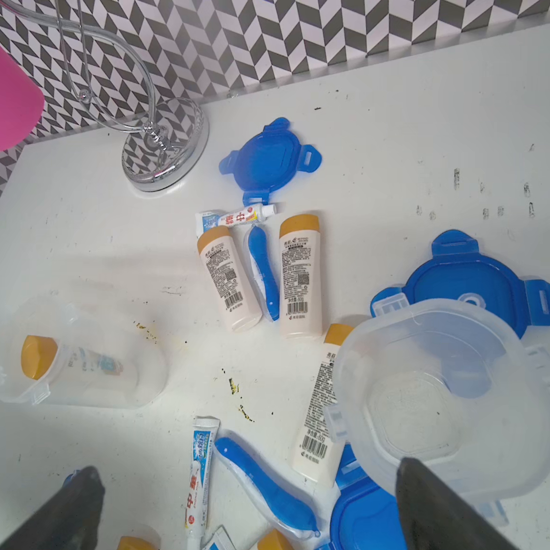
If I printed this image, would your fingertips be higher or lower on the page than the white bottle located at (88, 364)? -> Lower.
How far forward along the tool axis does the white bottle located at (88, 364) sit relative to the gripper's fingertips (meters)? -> 0.139 m.
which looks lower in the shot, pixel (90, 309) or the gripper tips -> The gripper tips.
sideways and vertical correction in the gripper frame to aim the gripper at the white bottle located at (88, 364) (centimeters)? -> Left by 11.3 cm / down by 6.7 cm.
